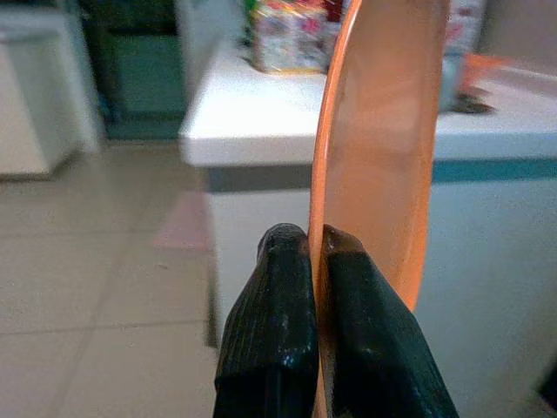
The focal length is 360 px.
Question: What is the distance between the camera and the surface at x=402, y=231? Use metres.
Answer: Approximately 0.204 metres

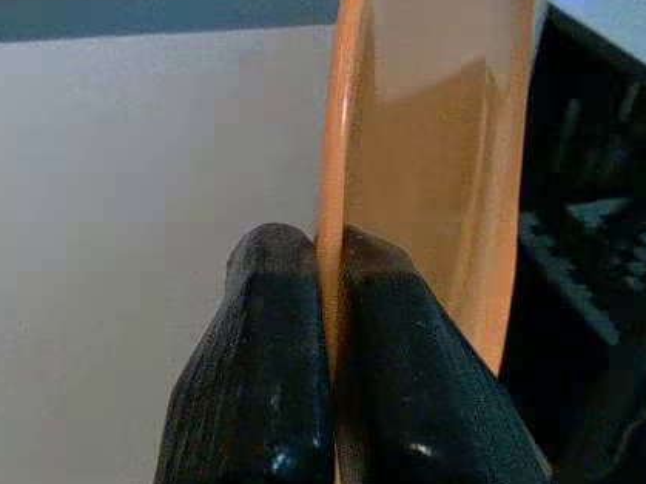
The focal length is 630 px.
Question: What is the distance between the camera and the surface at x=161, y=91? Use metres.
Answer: Approximately 0.488 metres

